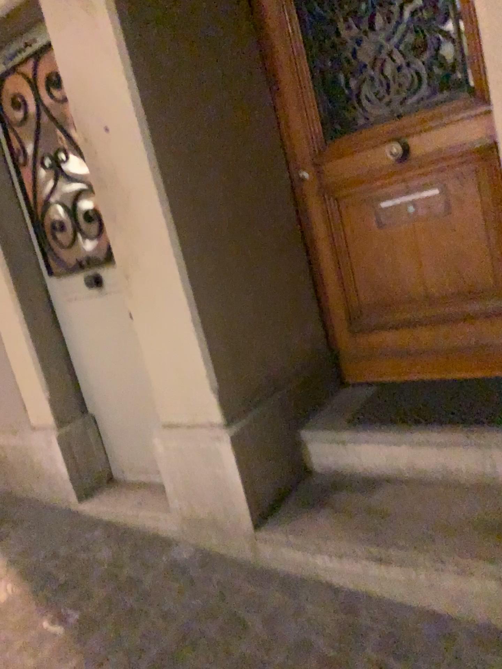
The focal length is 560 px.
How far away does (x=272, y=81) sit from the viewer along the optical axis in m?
2.22

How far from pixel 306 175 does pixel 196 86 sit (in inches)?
24.1

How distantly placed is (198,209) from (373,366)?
3.35 ft

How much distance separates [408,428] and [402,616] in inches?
23.4

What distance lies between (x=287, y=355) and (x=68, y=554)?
3.72ft

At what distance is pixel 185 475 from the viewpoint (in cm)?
193

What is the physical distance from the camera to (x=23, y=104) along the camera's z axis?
2.12 metres

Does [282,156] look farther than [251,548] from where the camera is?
Yes

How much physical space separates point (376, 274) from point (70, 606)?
1617 millimetres

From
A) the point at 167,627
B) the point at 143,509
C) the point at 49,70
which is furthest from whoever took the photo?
the point at 143,509

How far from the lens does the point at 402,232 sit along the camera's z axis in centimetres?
212

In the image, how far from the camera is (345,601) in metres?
1.63

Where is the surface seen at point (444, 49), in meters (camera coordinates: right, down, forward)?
(0.66, -0.94, 1.89)

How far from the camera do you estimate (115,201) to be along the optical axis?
1.78 meters

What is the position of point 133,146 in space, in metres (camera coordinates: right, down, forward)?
(-0.35, -0.54, 1.68)

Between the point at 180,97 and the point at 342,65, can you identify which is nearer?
the point at 180,97

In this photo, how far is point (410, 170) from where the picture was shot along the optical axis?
205cm

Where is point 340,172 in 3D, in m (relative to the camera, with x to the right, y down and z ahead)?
(0.35, -0.61, 2.20)

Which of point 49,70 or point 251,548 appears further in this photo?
point 49,70

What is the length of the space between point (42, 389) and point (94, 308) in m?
0.42

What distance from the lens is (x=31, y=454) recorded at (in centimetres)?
249

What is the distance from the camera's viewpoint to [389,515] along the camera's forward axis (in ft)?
5.78

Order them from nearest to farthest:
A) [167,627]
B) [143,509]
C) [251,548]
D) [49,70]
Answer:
[167,627]
[251,548]
[49,70]
[143,509]
